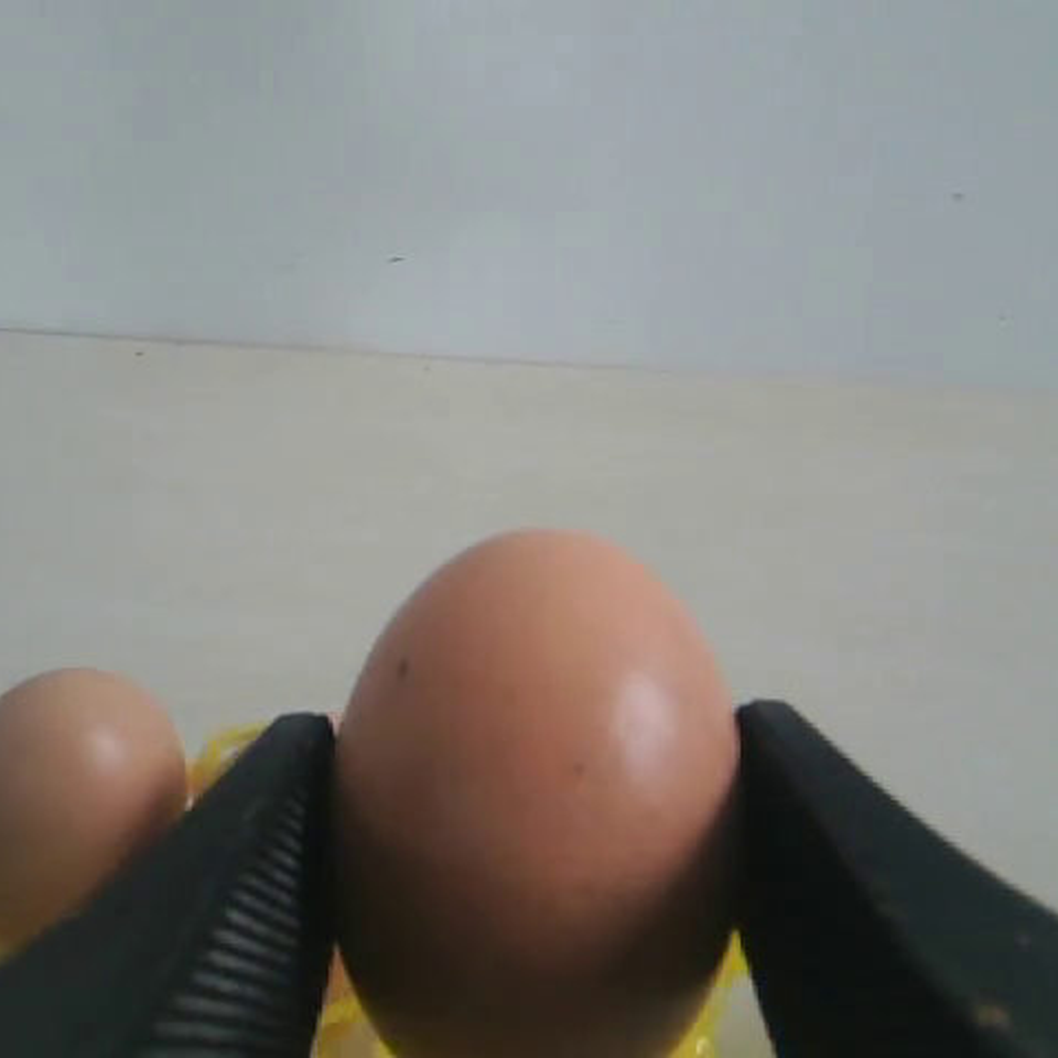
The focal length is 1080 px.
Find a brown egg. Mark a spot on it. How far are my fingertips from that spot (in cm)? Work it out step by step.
Where the fingertips would meet: at (531, 792), depth ≈ 12.0 cm
Brown egg: at (536, 759), depth ≈ 9.7 cm
Ahead = object depth - fingertip depth = 9.7 - 12.0 = -2.3 cm
Right of the fingertips ≈ 0.0 cm
Down from the fingertips ≈ -0.9 cm
Straight-line distance = sqrt(ahead^2 + right^2 + down^2) = sqrt((-2.3)^2 + 0.0^2 + (-0.9)^2) = 2.5 cm
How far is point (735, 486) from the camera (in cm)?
39.0
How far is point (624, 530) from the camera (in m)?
0.365
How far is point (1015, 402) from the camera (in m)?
0.447
